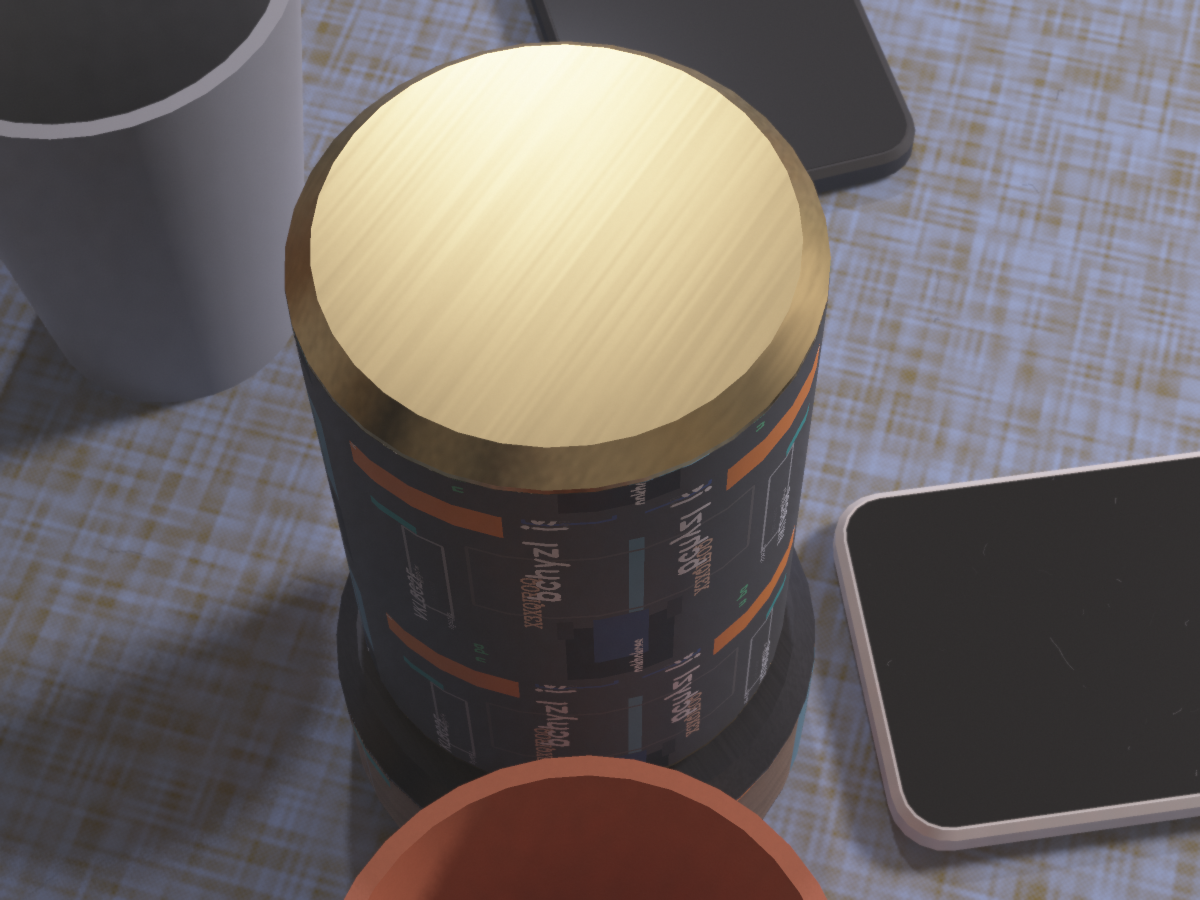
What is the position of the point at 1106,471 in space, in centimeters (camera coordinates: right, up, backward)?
(9.9, -0.4, -43.5)

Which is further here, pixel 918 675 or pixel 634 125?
pixel 918 675

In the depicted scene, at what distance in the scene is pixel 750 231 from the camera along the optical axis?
297 millimetres

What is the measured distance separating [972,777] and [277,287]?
0.164m

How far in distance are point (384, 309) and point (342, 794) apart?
147 millimetres

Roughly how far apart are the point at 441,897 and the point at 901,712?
0.117 m

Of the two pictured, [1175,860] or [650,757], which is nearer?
[650,757]

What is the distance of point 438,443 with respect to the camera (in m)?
0.283

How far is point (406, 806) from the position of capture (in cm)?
38.6

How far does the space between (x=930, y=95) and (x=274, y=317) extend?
0.155 metres

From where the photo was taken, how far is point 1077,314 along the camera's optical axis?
0.464m

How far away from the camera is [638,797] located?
12.47 inches

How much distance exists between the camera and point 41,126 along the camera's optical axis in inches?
14.30

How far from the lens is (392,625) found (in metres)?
0.343

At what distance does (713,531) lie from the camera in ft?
1.004

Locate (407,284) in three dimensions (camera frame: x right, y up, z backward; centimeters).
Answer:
(-2.5, 2.2, -29.4)

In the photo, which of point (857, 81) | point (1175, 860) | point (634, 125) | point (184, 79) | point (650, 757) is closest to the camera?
point (634, 125)

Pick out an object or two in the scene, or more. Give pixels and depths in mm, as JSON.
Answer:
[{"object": "can", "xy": [563, 394], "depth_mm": 285}]
